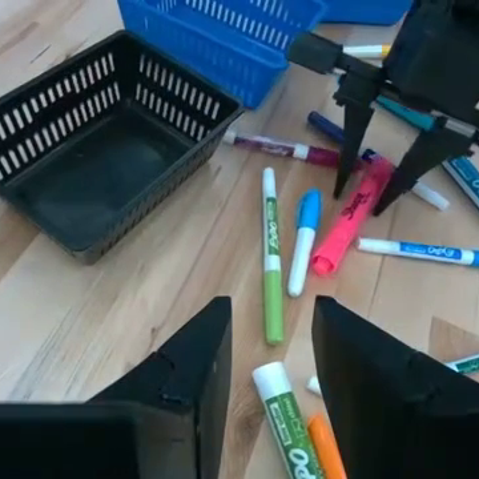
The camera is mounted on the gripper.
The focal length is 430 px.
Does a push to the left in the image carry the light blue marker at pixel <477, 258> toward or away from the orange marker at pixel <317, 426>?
Toward
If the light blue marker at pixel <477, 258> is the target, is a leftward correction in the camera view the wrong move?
Yes
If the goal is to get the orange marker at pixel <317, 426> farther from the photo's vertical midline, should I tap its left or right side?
Left
